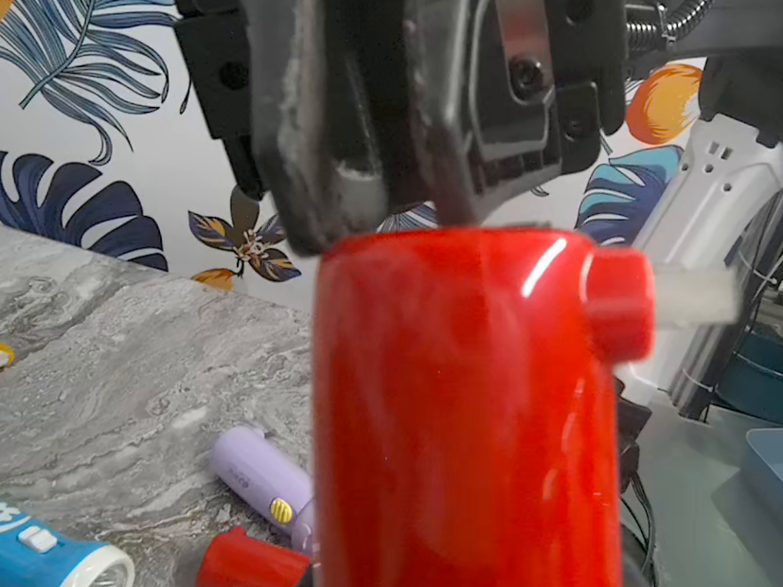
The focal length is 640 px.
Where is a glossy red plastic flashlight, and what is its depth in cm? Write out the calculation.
Position in the image: (474, 329)
Edges: (321, 532), (617, 532)
Size in the image = 617 - 321 = 296 px
Actual size: about 3.1 cm
Distance from the camera = focal length * actual size / size in the image = 640 * 3.1 / 296 = 6.7 cm
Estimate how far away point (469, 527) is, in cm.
6.1
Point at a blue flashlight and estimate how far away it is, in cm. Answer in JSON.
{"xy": [51, 578], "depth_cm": 30.6}
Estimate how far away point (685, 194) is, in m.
0.45
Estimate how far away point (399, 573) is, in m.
0.06
